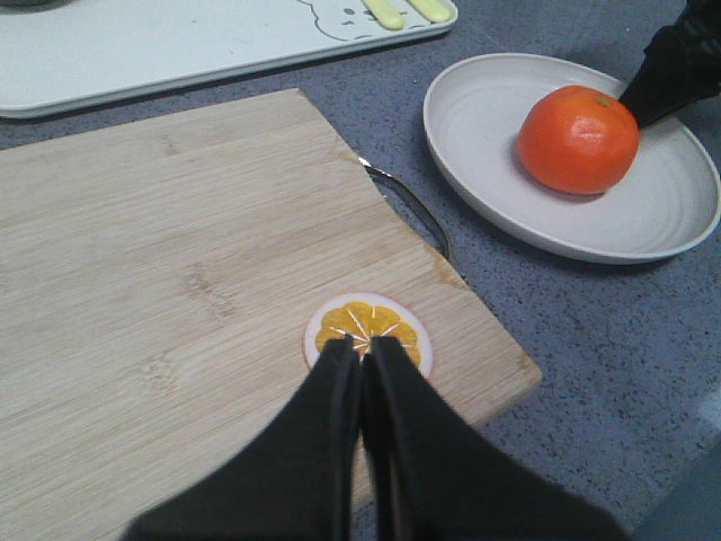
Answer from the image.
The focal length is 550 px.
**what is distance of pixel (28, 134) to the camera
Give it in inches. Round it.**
Relative to the camera, pixel (28, 134) sits at a depth of 13 inches.

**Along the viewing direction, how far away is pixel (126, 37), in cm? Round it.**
The z-distance from the camera to pixel (126, 37) is 40 centimeters.

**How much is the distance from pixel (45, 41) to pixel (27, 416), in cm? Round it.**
Going straight from pixel (45, 41) to pixel (27, 416) covers 28 centimeters.

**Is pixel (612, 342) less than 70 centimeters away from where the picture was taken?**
Yes

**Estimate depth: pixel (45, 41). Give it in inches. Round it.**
The estimated depth of pixel (45, 41) from the camera is 15 inches.

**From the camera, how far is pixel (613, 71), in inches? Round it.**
Pixel (613, 71) has a depth from the camera of 19 inches.

